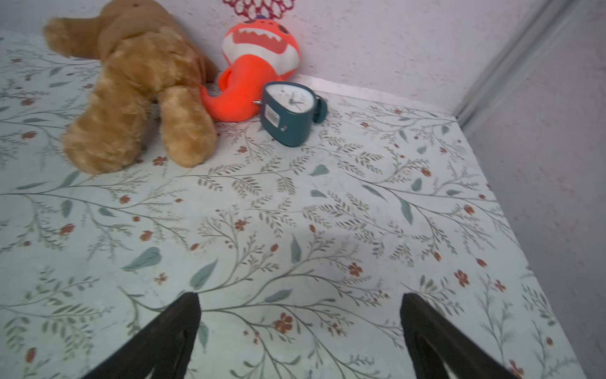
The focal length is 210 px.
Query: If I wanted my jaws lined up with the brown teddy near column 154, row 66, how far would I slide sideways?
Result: Left by 18.3 centimetres.
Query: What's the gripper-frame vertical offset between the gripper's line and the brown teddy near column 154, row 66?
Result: Up by 9.4 centimetres.
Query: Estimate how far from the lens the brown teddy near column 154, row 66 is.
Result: Around 26.1 centimetres.
